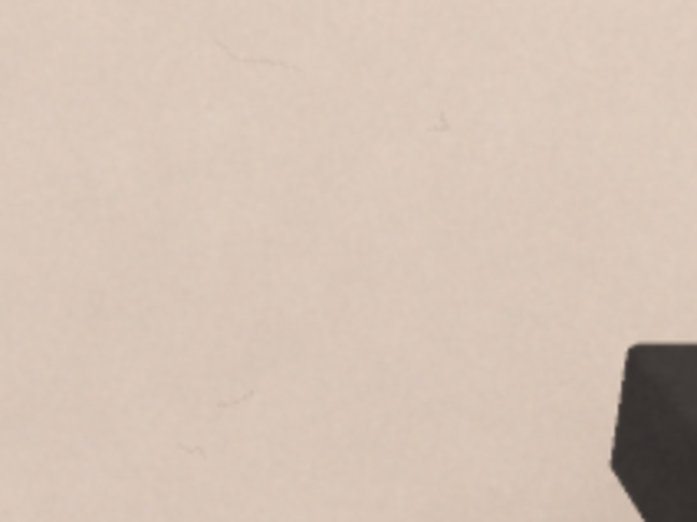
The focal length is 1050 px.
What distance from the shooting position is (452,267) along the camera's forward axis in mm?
210

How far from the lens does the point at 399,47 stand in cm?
19.4

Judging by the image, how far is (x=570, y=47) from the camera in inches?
8.08

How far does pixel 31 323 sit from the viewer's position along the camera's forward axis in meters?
0.18

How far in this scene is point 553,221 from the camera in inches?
8.43

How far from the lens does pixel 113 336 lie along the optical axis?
0.19m
